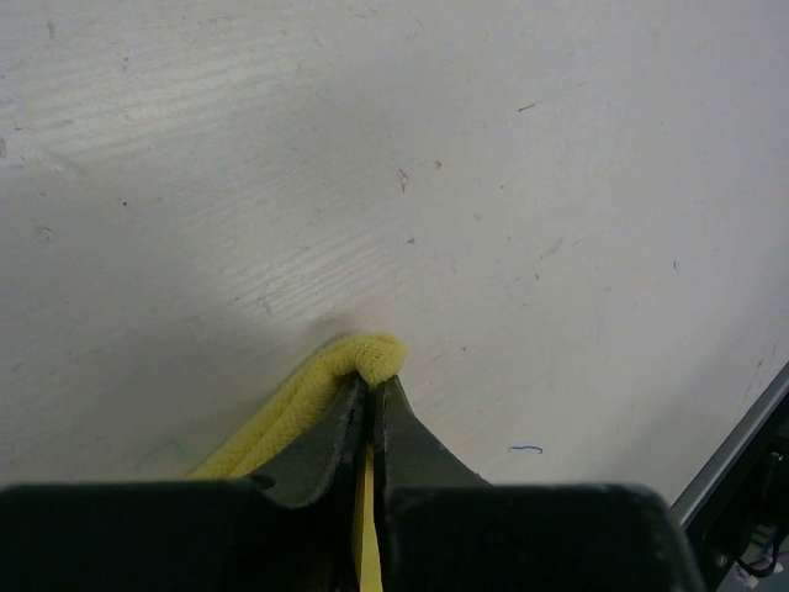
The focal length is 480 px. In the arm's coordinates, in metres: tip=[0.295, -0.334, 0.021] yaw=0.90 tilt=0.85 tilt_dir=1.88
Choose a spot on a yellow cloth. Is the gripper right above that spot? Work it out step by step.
Yellow cloth: at (294, 410)
Going straight down, the gripper lands at: (357, 369)
Gap right in the image ≈ -0.024 m
Gap up in the image ≈ -0.006 m
Image right, in the arm's axes = (cos(yaw), sin(yaw)) = (cos(0.90), sin(0.90)) = (0.622, 0.783)
Image up, in the arm's axes = (-sin(yaw), cos(yaw)) = (-0.783, 0.622)
Move = gap right · image right + gap up · image up = -0.024 · (0.622, 0.783) + (-0.006) · (-0.783, 0.622) = (-0.010, -0.023) m
Target = tip + move = (0.295, -0.334) + (-0.010, -0.023) = (0.285, -0.357) m
Length of the move = √((-0.010)² + (-0.023)²) = 0.025 m
Lined up (within 0.02 m)? 0.025 ≥ 0.02, so no
